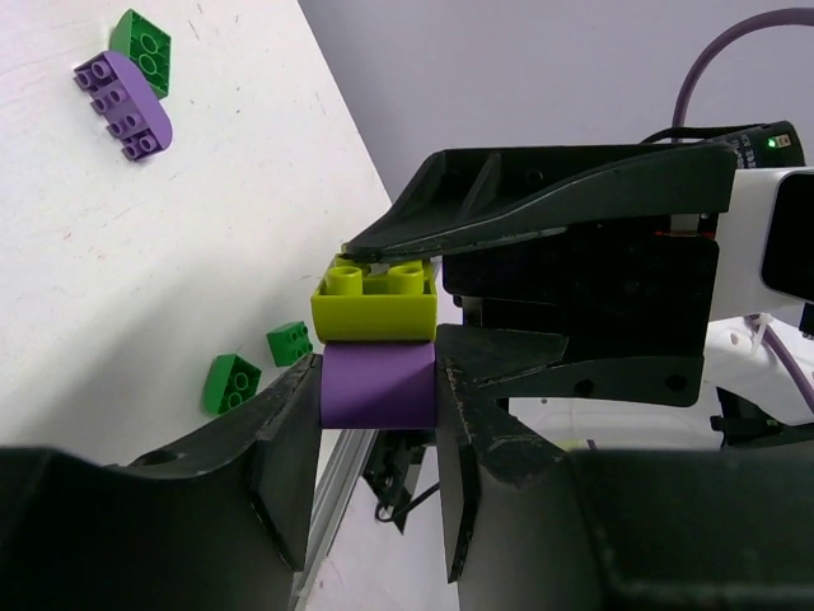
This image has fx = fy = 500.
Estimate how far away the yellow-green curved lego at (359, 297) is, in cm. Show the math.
Physical span ≈ 3.3 cm
Edges: (312, 298), (436, 297)
Span in pixels = √((436 − 312)² + (298 − 297)²) = 124 px
Distance from the camera = focal length × physical span / span in pixels = 500 × 3.3 / 124 = 13.3 cm
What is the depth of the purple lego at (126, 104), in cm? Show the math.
Physical span ≈ 3.6 cm
Edges: (106, 117), (151, 89)
Span in pixels = √((151 − 106)² + (117 − 89)²) = 53 px
Distance from the camera = focal length × physical span / span in pixels = 500 × 3.6 / 53 = 34.0 cm
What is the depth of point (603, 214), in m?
0.159
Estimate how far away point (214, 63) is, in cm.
42.4
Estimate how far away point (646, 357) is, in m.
0.177
